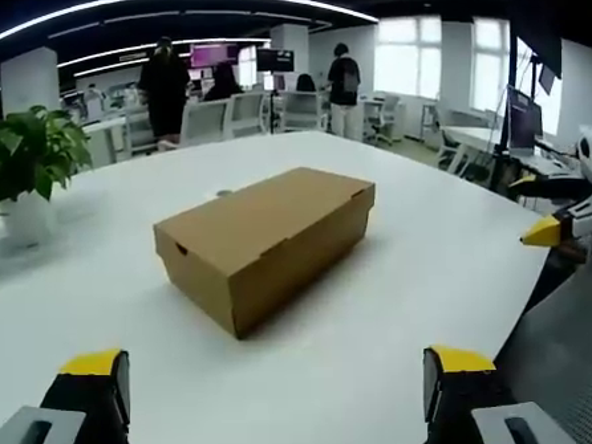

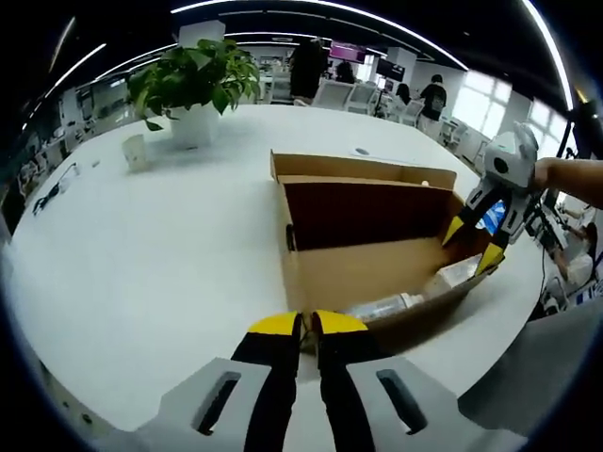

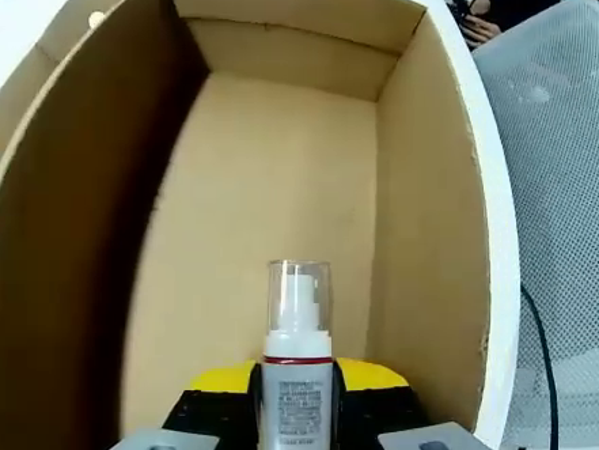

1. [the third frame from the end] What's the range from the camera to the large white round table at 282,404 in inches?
8.5
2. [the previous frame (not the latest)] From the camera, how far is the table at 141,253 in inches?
8.3
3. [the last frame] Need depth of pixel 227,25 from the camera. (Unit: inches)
5.6
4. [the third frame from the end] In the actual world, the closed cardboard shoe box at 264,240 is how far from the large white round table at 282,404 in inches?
6.5
